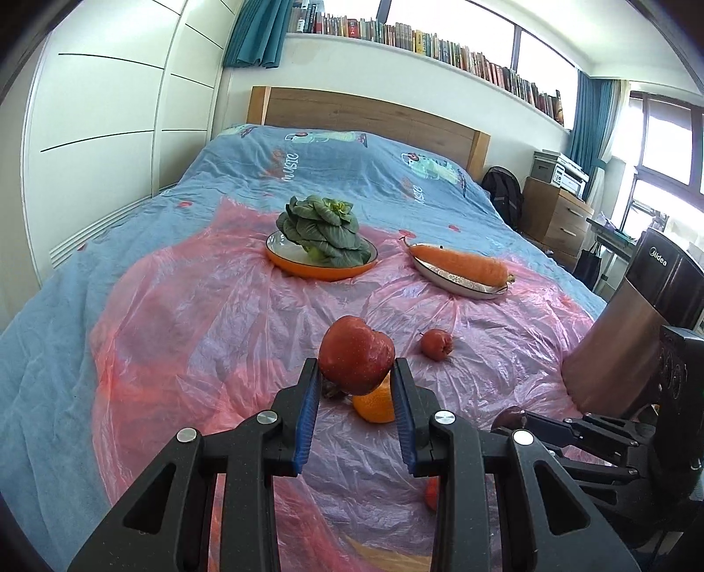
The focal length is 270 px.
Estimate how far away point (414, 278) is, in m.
0.397
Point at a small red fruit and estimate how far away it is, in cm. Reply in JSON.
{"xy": [436, 342], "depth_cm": 25.7}
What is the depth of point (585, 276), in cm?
134.4
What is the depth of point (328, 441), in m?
0.170
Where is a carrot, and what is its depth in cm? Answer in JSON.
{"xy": [480, 269], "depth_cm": 42.1}
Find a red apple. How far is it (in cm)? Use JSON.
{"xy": [355, 356], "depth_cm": 10.6}
